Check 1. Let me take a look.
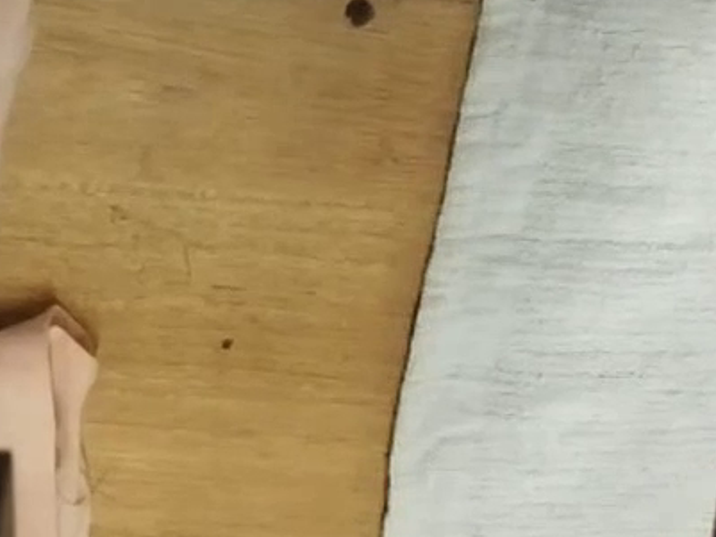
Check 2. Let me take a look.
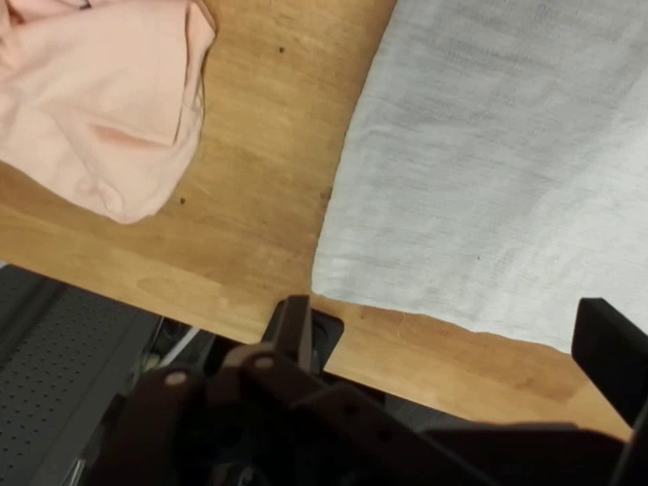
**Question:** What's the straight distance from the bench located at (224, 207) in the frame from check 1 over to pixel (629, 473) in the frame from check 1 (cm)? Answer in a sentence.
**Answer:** Between the bench located at (224, 207) in the frame from check 1 and pixel (629, 473) in the frame from check 1, the distance is 20.3cm.

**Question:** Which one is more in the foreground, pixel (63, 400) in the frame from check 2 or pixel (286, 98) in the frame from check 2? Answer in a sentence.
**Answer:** Comparing pixel (63, 400) in the frame from check 2 with pixel (286, 98) in the frame from check 2, the nearer to the camera is pixel (286, 98) in the frame from check 2.

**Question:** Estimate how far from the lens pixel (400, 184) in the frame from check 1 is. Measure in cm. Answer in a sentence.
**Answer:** Looking through the camera, pixel (400, 184) in the frame from check 1 is about 48.5cm away.

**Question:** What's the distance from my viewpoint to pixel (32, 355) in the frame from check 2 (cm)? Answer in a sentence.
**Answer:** The distance between the lens and pixel (32, 355) in the frame from check 2 is 112.8cm.

